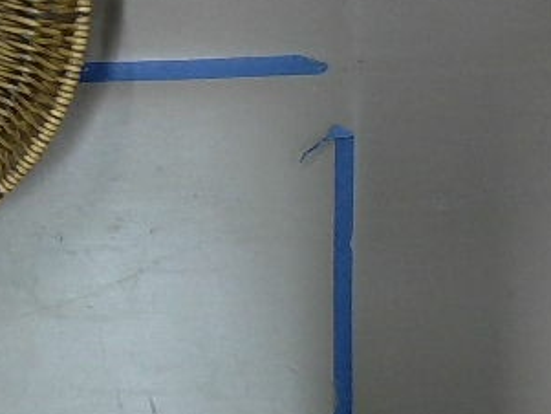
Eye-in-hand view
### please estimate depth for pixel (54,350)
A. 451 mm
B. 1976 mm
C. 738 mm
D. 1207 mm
A.

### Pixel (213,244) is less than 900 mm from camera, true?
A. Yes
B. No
A.

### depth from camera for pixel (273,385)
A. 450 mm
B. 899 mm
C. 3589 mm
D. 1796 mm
A.

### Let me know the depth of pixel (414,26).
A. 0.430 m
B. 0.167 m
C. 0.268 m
A.

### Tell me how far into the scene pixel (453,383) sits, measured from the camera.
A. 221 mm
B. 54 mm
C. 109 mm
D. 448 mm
D.

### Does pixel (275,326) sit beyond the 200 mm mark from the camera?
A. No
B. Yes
B.

